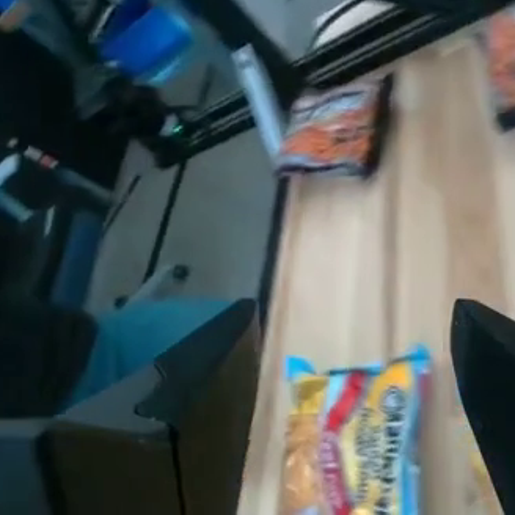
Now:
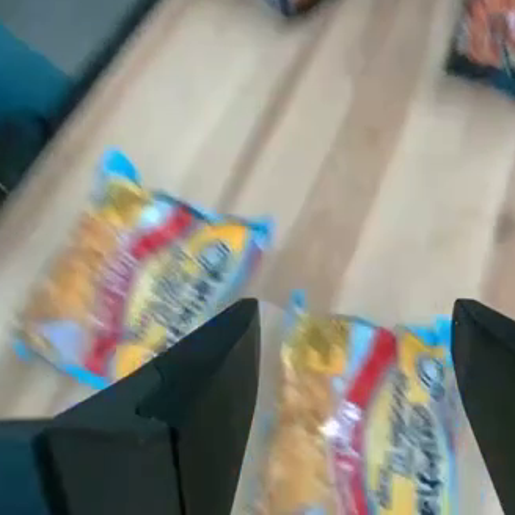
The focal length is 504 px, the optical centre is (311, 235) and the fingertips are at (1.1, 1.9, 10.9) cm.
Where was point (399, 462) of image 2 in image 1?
out of view
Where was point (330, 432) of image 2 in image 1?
out of view
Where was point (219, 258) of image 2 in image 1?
[394, 399]
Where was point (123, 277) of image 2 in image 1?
[330, 451]
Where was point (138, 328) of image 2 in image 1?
[360, 489]
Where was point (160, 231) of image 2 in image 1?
[342, 401]
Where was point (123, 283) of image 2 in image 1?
[332, 457]
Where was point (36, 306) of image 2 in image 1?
[285, 505]
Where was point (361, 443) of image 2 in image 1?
out of view
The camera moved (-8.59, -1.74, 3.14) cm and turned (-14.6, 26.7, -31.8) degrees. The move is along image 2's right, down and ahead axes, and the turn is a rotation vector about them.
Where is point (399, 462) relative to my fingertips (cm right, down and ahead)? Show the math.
Same point in image 1: out of view, so can't triangulate
Depth by eye ≈ 25.3 cm
Right of the camera = (x − centre x) × depth / focal length = (399 − 311) × 25.3 / 504 = 4.4 cm
Down from the camera = (y − centre y) × depth / focal length = (462 − 235) × 25.3 / 504 = 11.4 cm
Offset = (right, down, depth) − fingertips = (4.4, 11.4, 25.3) − (1.1, 1.9, 10.9) = (3.3, 9.5, 14.4) cm
If I closed now, would that point be between the fingertips? no
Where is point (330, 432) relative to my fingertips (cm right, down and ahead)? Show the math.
Same point in image 1: out of view, so can't triangulate
Depth by eye ≈ 25.0 cm
Right of the camera = (x − centre x) × depth / focal length = (330 − 311) × 25.0 / 504 = 0.9 cm
Down from the camera = (y − centre y) × depth / focal length = (432 − 235) × 25.0 / 504 = 9.8 cm
Offset = (right, down, depth) − fingertips = (0.9, 9.8, 25.0) − (1.1, 1.9, 10.9) = (-0.2, 7.9, 14.1) cm
If I closed now, would that point be between the fingertips? no
